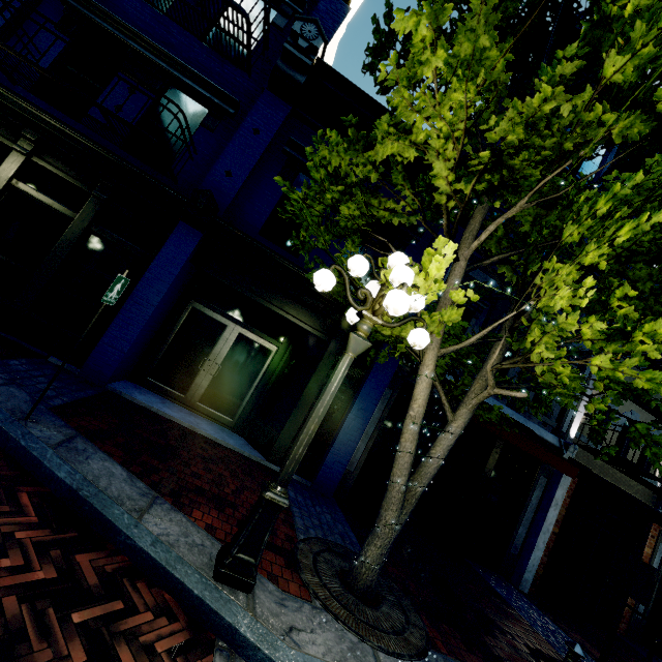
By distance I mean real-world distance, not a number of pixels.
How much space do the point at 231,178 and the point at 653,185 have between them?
6809mm

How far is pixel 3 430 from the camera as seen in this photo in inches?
136

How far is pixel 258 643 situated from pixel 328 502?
14.1 ft

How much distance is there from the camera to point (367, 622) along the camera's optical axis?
140 inches

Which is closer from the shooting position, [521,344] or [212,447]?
[521,344]

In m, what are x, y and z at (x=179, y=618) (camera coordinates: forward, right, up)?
(2.61, -1.20, -2.26)

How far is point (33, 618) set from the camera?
2.08m

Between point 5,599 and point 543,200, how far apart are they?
568cm

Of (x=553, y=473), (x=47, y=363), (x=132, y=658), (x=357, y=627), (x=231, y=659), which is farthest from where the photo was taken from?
(x=553, y=473)

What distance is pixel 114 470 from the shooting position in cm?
381

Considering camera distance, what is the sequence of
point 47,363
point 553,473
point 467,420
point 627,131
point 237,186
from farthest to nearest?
1. point 553,473
2. point 237,186
3. point 47,363
4. point 467,420
5. point 627,131

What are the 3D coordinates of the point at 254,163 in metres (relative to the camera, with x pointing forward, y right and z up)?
(7.09, -1.63, 3.58)

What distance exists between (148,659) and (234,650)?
66cm

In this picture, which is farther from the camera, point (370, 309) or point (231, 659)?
point (370, 309)

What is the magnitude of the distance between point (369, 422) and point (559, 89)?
21.4 feet

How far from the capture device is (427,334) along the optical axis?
3.68 metres

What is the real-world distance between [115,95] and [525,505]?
1331 centimetres

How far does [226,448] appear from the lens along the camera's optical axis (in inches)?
261

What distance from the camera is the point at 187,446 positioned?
5.70 metres

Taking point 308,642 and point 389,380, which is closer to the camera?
point 308,642

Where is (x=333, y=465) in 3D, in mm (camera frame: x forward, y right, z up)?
(7078, 55, -2887)

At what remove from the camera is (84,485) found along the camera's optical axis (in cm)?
326

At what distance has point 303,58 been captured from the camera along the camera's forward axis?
6910 millimetres
